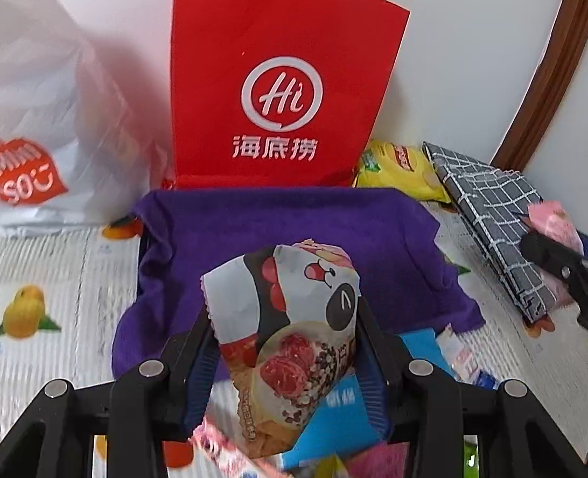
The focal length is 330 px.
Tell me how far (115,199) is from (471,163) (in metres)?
0.618

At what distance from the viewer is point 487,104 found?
0.528 m

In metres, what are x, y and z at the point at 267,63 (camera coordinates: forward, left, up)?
(0.282, 0.024, 0.167)

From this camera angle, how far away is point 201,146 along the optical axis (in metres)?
0.337

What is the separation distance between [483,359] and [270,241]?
28.5cm

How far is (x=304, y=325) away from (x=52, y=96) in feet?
0.895

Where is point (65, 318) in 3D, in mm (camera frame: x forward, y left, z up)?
(261, 222, -81)

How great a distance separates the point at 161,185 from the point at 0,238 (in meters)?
0.234

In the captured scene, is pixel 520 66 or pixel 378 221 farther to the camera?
pixel 520 66

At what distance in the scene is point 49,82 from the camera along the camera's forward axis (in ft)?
0.639

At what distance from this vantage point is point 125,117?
12.14 inches

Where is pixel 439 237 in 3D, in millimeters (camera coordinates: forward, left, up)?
(443, -209, 1)

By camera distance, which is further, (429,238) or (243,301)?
(429,238)

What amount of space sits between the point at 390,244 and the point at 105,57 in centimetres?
42.3

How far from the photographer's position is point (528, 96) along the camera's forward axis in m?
0.520

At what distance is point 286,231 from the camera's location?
39.3 centimetres

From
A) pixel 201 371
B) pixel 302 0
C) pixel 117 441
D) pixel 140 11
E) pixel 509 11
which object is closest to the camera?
pixel 117 441

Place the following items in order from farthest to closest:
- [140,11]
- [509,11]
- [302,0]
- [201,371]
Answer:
[509,11] > [140,11] > [302,0] > [201,371]

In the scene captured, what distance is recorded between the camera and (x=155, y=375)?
71 millimetres

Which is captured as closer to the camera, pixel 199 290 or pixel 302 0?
pixel 302 0

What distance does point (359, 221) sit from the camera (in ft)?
1.389

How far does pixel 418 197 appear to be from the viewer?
481 millimetres

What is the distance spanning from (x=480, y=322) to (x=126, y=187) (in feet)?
1.436
